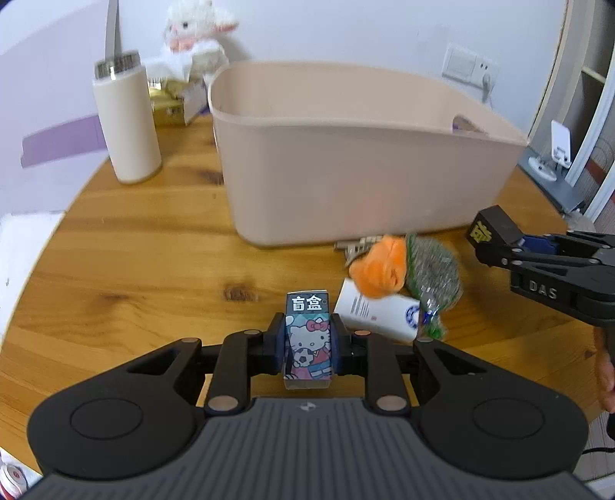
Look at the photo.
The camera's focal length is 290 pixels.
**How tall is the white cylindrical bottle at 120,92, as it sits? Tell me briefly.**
It's 147 mm tall.

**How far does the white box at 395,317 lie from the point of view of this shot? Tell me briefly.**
Depth: 187 mm.

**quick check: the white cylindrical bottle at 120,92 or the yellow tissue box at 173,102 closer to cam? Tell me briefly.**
The white cylindrical bottle is closer to the camera.

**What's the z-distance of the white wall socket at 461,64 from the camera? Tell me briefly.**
That's 533 mm.

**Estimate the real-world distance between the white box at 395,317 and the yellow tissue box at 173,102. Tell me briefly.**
Looks like 435 mm.

